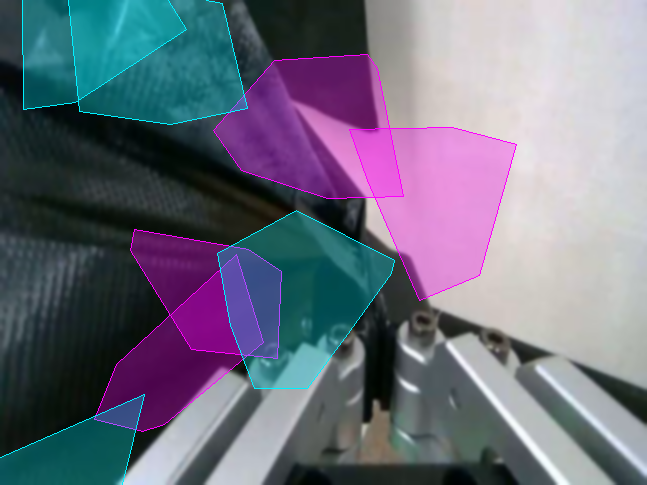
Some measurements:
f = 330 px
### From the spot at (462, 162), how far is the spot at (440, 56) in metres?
0.097 m.

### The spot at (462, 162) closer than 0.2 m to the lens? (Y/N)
N.

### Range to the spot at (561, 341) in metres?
0.452 m.

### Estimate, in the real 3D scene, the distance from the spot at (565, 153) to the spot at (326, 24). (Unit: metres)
0.247 m.

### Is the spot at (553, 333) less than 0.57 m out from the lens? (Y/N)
Y.

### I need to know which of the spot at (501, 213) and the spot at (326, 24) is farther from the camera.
The spot at (501, 213).

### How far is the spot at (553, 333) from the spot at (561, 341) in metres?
0.014 m.

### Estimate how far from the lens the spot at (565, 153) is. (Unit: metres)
0.312 m.

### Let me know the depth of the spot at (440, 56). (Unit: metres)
0.321 m.

